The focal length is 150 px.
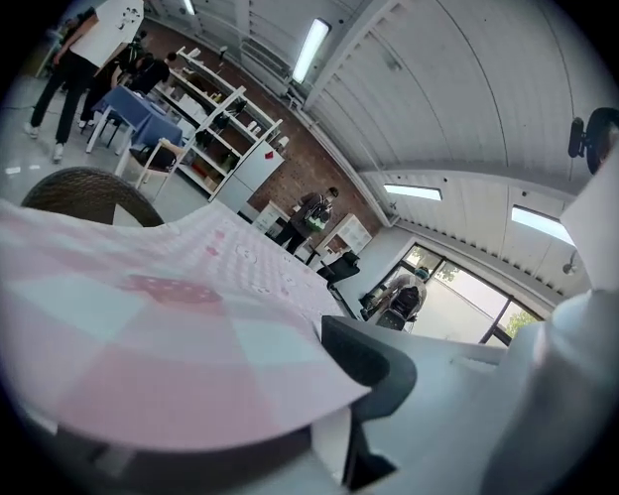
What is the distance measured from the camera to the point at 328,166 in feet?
10.379

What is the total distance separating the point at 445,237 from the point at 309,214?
2962 millimetres

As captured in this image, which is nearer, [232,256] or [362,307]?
[232,256]

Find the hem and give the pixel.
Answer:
(143,322)

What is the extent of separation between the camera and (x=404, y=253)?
3391mm

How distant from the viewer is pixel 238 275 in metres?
0.315

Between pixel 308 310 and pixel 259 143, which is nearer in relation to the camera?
pixel 308 310

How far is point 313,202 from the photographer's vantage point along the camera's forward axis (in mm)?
2081

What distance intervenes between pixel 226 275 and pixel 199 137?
2924mm

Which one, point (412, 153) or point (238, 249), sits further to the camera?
point (412, 153)

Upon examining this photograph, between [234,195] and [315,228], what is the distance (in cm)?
155.2

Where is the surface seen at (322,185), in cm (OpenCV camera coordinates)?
(30.7, -143.1, 331.1)

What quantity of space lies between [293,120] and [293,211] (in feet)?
6.560

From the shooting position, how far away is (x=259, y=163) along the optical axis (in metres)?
2.292

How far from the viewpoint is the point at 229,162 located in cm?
214.4

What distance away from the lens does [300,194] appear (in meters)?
3.248

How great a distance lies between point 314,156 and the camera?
2.989 metres

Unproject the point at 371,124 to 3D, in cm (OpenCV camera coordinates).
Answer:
(95.7, -192.5, 183.4)
